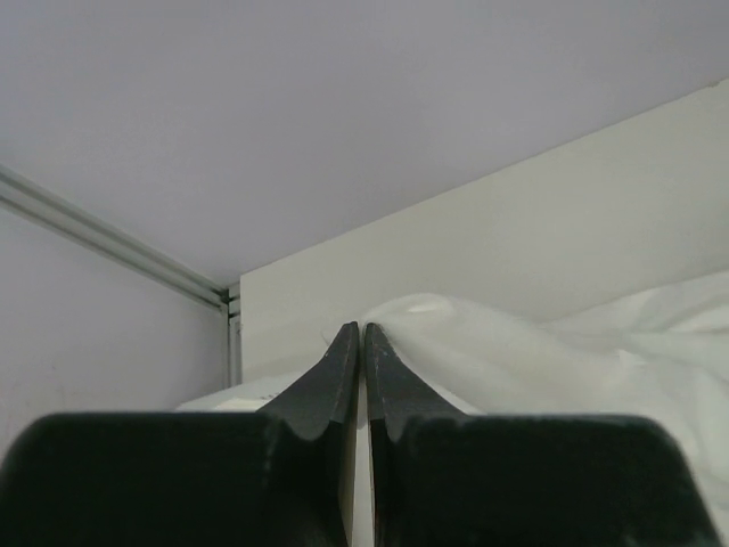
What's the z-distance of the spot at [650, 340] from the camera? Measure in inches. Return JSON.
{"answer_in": 17.2}

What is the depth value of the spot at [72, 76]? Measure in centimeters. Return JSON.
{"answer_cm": 40.9}

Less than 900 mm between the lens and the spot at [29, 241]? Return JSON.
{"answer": true}

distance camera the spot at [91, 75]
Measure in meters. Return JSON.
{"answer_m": 0.410}

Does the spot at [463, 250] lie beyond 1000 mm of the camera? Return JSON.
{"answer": false}

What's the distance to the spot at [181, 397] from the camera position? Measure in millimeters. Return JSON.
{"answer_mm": 655}

